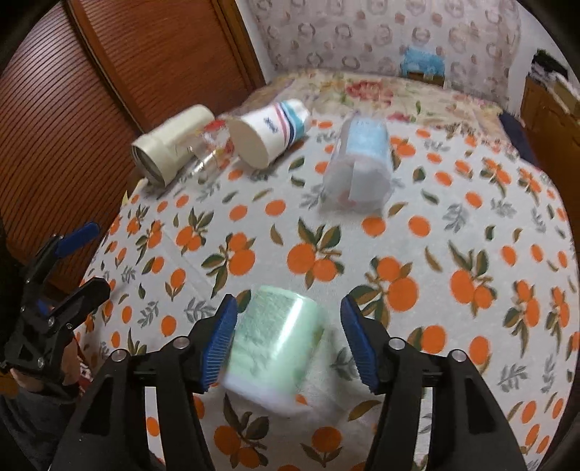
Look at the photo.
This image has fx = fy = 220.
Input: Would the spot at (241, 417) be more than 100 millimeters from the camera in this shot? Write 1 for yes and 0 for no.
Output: 1
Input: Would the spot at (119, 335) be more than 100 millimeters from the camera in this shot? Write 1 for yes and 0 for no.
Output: 1
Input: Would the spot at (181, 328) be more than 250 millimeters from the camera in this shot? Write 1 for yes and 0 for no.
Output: 0
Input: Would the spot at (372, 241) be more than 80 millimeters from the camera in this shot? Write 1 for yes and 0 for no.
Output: 1
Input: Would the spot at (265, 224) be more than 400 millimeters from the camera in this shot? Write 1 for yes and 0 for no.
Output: 0
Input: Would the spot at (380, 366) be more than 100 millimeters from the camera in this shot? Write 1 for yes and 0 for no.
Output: 0
